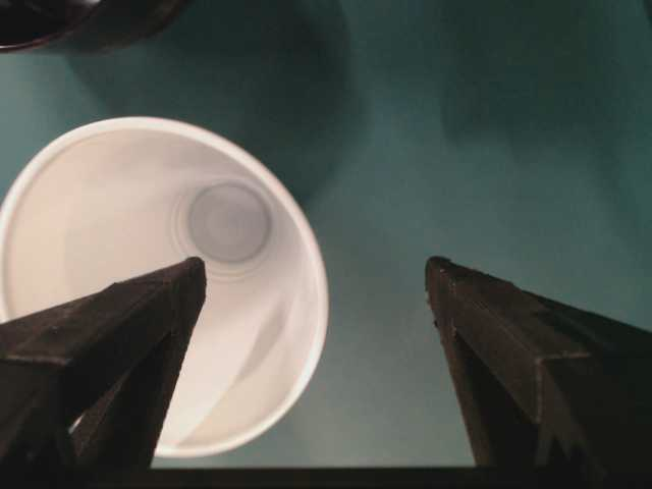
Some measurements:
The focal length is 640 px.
1. Quick one: depth of point (450, 453)?
23.8 cm
2. Can you measure point (323, 97) to point (600, 46)?
8.9 cm
3. Is the separation between point (600, 46) and the camera under 8 cm?
no
4. Please report the distance between the lens and point (434, 420).
23.4 cm
5. I'd like the distance from the camera to point (499, 252).
21.6 cm
6. Point (323, 97) and point (511, 352): which one is nearer to the camera?
point (511, 352)
7. How far is point (208, 99) from me, looking through this camera?
20.7 cm
